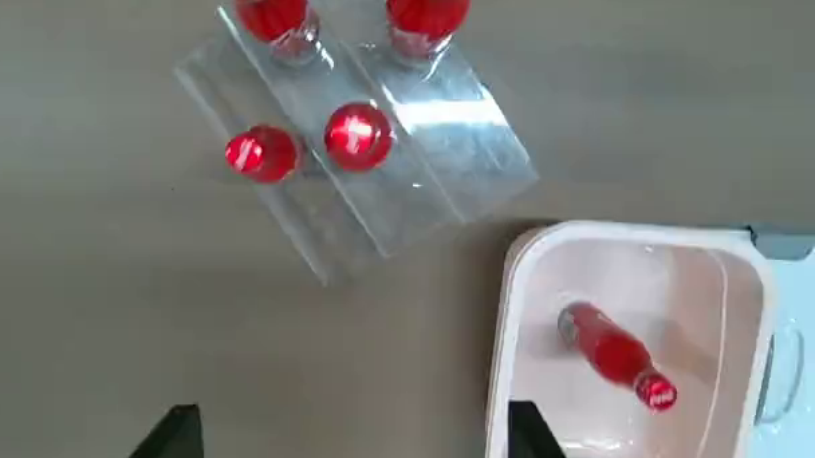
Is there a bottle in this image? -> Yes.
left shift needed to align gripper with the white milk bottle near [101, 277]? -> I don't see the white milk bottle anywhere in the frame.
